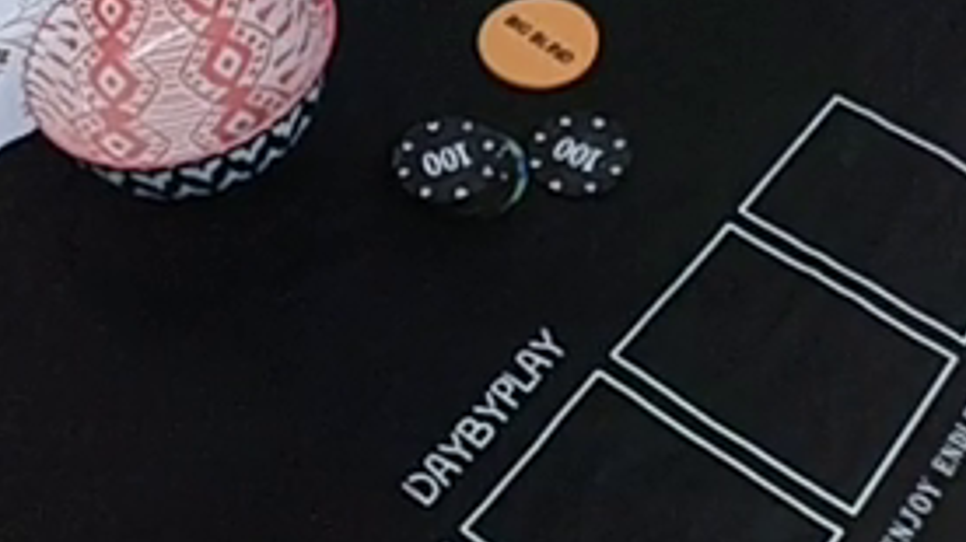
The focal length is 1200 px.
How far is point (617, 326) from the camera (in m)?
0.399
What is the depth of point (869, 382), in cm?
38.8
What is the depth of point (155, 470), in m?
0.355
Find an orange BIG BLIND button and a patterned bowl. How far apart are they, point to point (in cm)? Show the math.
Orange BIG BLIND button: pixel (537, 43), depth: about 47.8 cm
Patterned bowl: pixel (176, 68), depth: about 45.1 cm
Offset across the image: about 14.3 cm
Depth offset = 47.8 - 45.1 = 2.7 cm
Distance = sqrt(offset across the image^2 + depth offset^2) = sqrt(14.3^2 + 2.7^2) = 14.6 cm
